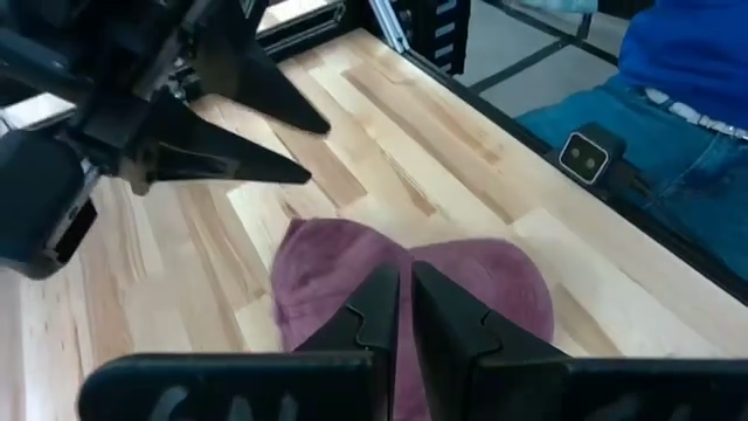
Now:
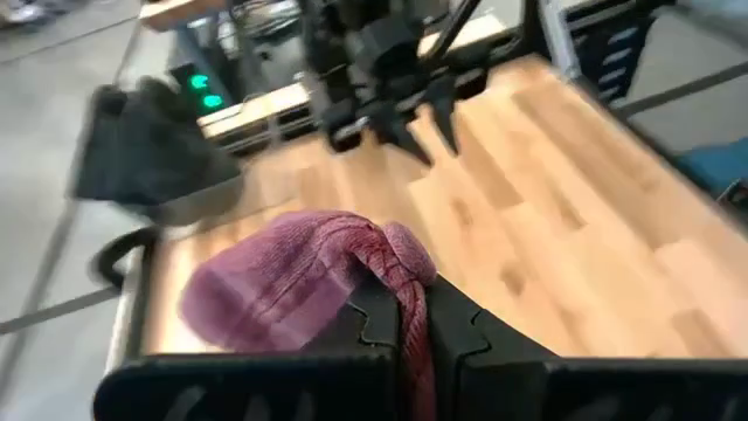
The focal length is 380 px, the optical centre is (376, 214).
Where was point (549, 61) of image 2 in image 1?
[377, 36]
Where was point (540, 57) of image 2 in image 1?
[366, 33]
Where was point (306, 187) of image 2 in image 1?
hidden
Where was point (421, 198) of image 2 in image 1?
[243, 207]
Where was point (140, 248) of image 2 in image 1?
out of view
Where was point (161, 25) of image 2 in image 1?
out of view
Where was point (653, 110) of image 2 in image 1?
[490, 92]
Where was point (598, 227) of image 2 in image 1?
[451, 208]
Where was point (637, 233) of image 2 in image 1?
[491, 208]
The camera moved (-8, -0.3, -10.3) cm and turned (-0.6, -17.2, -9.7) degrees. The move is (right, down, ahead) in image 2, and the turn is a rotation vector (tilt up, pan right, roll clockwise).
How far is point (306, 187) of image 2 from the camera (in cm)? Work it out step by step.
In image 1: hidden, so can't triangulate
Estimated depth: about 62.4 cm
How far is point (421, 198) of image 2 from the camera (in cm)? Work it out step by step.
In image 1: (243, 207)
Lens distortion: small
Without the rotation = (243, 207) rotated by (0.6, 17.2, 9.7) degrees = (365, 192)
Shift in x = 365 - 421 = -56 px
Pixels from centre = 365 - 376 = -11 px
Depth = (focal length * move right - pixels from centre * move ahead) / shift = (380 * (-8) - (-11) * (-10.3)) / (-56) = (-3040 - 113.3) / (-56) = -3153.3 / (-56) = 56.3 cm
